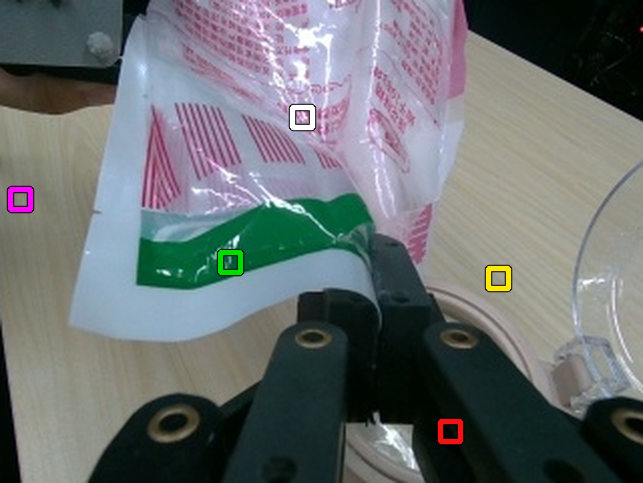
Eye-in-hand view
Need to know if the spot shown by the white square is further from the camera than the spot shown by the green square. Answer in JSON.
{"estimate": true}
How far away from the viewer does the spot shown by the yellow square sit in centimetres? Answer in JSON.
{"estimate_cm": 29.4}
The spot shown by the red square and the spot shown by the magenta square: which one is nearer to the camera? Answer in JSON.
{"estimate": "spot shown by the red square"}
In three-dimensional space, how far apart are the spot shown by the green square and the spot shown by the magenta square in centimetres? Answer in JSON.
{"estimate_cm": 28.3}
